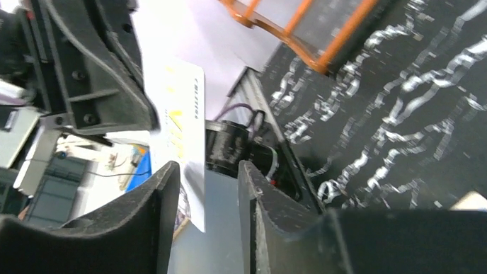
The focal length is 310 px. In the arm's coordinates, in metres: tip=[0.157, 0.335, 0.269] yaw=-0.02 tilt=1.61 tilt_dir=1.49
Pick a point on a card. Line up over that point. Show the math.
Card: at (185, 120)
Going straight down, the gripper lands at: (207, 166)
Offset right in the image ~ 0.013 m, ignoring height (the point only appears left of the landing spot because of the viewpoint)
Offset up in the image ~ 0.011 m
Image right, in the arm's axes = (cos(yaw), sin(yaw)) = (cos(-0.02), sin(-0.02)) = (1.000, -0.020)
Image up, in the arm's axes = (-sin(yaw), cos(yaw)) = (0.020, 1.000)
Move = offset right * image right + offset up * image up = 0.013 * (1.000, -0.020) + 0.011 * (0.020, 1.000) = (0.013, 0.011) m
Target = tip + move = (0.157, 0.335) + (0.013, 0.011) = (0.170, 0.346) m
Length of the move = sqrt(0.013**2 + 0.011**2) = 0.017 m
Lined up before moving (within 0.02 m)? 0.017 < 0.02, so yes
